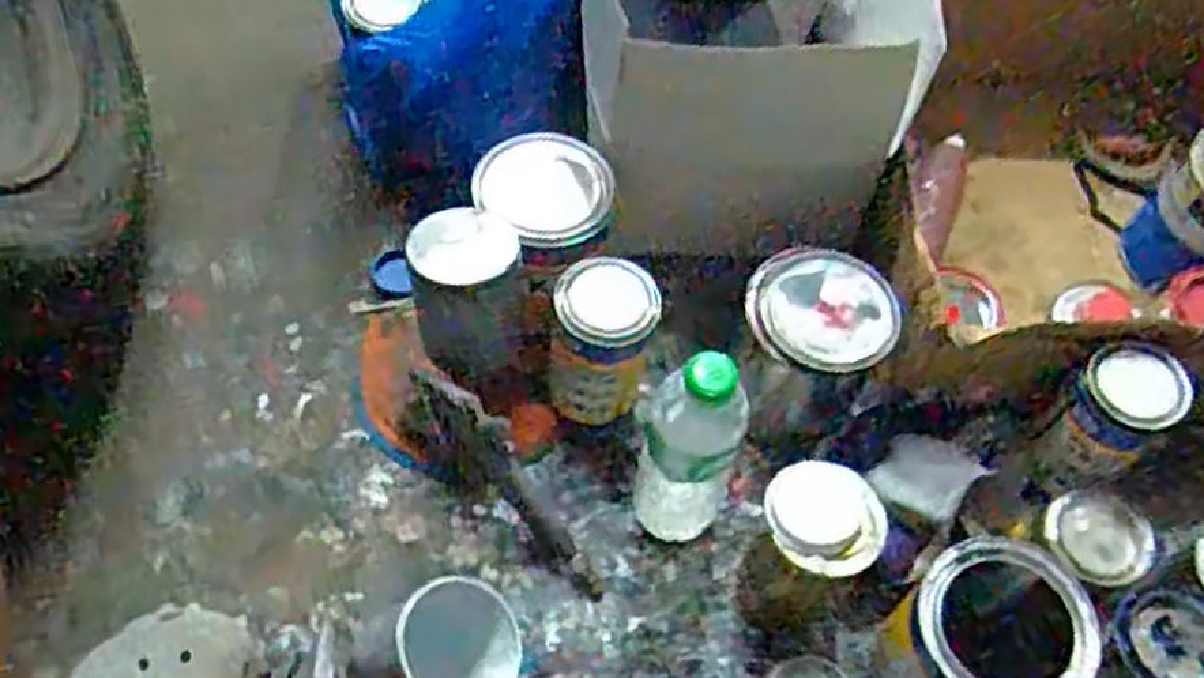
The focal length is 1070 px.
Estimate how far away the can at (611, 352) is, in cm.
80.0
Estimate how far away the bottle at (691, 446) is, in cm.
71.0
